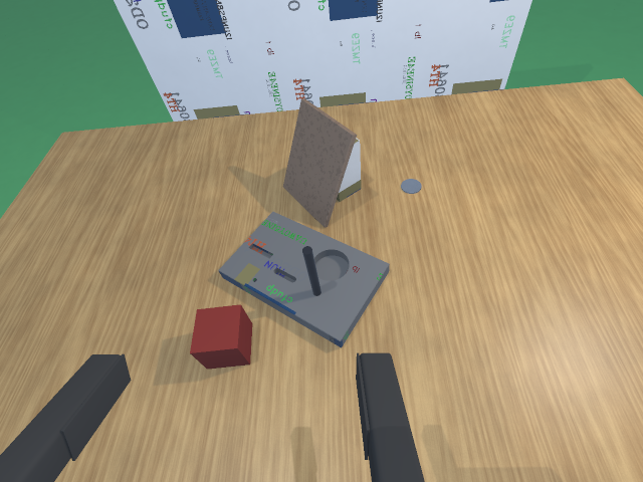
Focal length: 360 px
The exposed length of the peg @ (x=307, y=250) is 6.2 cm.
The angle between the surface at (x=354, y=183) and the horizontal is 90 deg.
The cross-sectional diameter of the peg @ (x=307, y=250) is 0.7 cm.
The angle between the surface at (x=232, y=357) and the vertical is 0 deg.
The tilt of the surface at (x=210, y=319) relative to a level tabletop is 0 deg.
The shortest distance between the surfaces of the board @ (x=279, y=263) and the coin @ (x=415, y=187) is 9.8 cm.
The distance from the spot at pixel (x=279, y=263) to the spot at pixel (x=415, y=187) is 17.0 cm.
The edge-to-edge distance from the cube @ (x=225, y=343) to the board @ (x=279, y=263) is 2.1 cm.
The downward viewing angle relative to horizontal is 52 deg.
